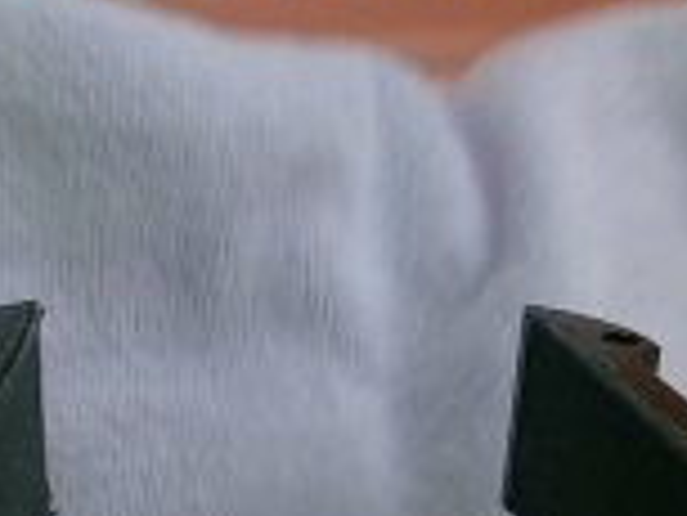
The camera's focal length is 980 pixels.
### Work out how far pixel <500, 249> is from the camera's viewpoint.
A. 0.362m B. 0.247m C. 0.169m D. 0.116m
C.

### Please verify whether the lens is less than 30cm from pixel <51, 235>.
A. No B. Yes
B.

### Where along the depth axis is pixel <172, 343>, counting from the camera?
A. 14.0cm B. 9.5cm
A.

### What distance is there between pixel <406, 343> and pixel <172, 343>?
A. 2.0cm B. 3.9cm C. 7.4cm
B.

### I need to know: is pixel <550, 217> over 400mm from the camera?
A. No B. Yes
A.

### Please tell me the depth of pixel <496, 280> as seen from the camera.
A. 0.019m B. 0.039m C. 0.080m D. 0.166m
D.

